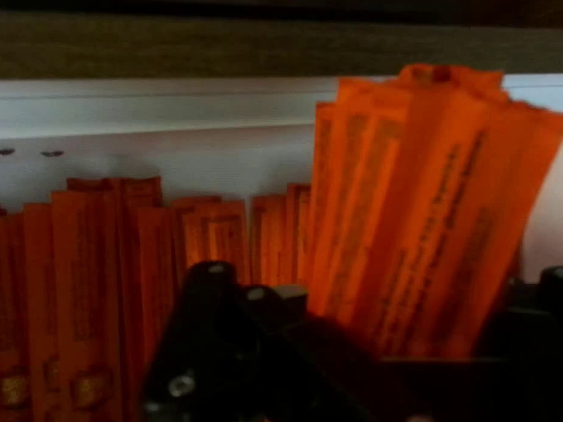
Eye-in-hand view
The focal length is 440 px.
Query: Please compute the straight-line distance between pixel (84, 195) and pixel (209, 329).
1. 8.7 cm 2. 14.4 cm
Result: 2
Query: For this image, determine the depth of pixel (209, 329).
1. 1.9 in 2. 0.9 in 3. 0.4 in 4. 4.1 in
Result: 4
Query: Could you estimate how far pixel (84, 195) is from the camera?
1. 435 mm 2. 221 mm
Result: 2
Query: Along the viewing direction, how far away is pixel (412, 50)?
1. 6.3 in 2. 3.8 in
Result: 1
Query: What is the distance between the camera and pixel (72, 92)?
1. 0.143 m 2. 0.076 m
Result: 1
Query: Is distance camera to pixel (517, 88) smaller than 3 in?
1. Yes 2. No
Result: 2
